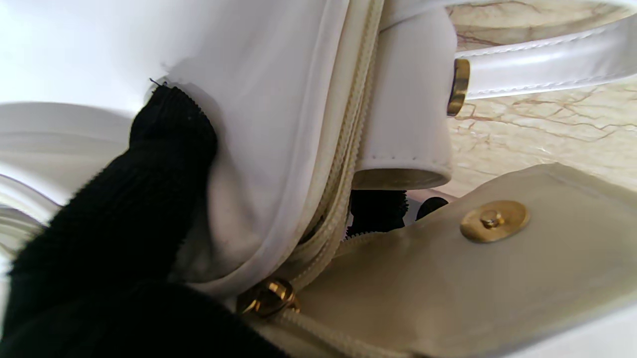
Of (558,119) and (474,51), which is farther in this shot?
(558,119)

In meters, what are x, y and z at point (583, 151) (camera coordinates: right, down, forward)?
(0.194, -0.026, 0.191)

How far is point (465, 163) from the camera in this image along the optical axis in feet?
0.990

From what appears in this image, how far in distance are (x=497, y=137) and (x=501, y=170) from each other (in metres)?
0.086

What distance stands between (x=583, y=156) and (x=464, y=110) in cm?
9.6

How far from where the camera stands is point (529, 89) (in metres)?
0.134

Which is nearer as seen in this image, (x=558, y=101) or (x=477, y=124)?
(x=558, y=101)

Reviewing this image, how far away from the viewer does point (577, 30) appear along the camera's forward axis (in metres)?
0.106

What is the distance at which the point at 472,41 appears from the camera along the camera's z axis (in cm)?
13.0

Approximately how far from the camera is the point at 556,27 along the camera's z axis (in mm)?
107

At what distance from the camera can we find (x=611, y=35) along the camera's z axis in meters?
0.101

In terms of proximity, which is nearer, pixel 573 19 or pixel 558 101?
pixel 573 19

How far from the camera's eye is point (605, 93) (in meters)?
0.131

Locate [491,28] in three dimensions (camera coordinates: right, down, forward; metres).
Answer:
(0.080, -0.071, 0.119)

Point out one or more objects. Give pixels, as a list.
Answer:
- gold snap [493, 220]
- cream zipper [344, 164]
- white strap [547, 64]

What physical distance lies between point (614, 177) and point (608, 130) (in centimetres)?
8.8

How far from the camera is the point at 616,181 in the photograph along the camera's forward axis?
8.51 inches
